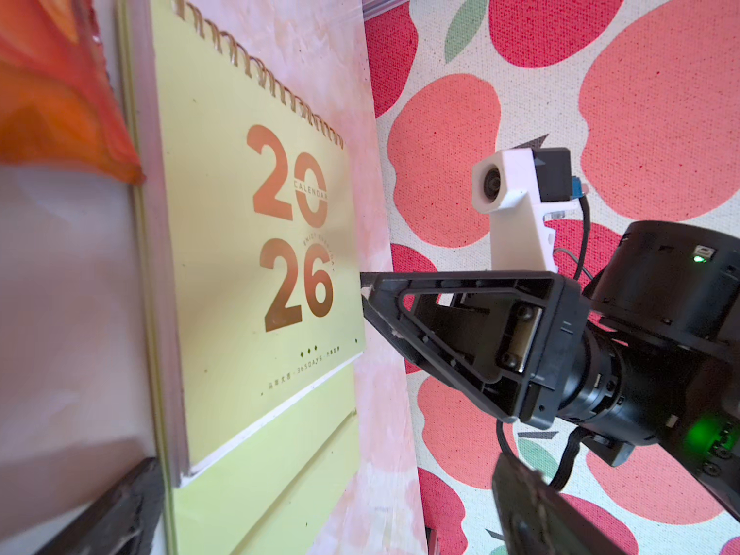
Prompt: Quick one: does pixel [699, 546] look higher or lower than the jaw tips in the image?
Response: Lower.

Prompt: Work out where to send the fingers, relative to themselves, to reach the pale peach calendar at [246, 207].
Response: 0.028 metres to the left, 0.058 metres up, 0.056 metres forward.

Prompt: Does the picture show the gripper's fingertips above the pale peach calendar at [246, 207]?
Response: No.

